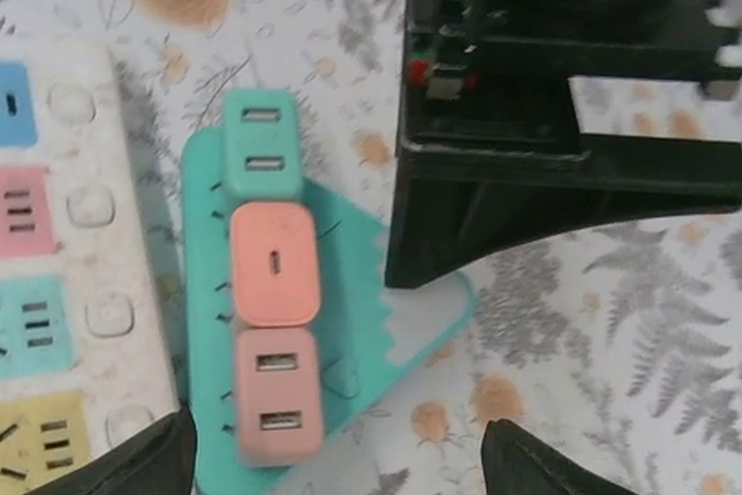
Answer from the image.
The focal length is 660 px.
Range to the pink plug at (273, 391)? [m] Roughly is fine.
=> It's roughly 0.20 metres from the lens.
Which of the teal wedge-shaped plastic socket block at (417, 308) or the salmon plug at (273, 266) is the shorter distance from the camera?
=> The closer one is the salmon plug.
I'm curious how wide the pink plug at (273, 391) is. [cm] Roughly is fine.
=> About 3 centimetres, judging by the image.
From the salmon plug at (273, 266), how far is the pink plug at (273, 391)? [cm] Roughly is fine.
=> Roughly 4 centimetres.
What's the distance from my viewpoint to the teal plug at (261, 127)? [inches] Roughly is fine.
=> The depth is 9 inches.
